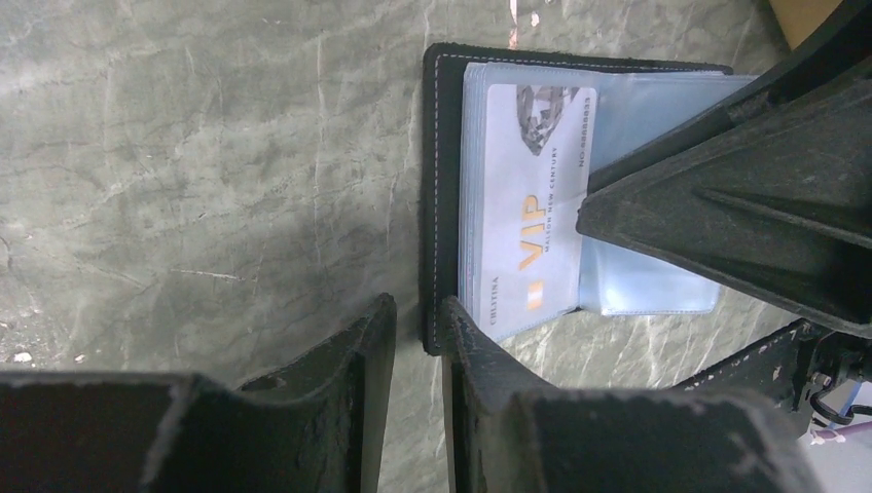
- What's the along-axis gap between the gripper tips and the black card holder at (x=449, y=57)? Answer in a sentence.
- In the gripper's forward direction, the gap from the tips to the black card holder measures 0.050 m.
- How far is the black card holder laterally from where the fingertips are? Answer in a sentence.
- The horizontal offset in the image from the tool tip to the black card holder is 0.010 m to the right.
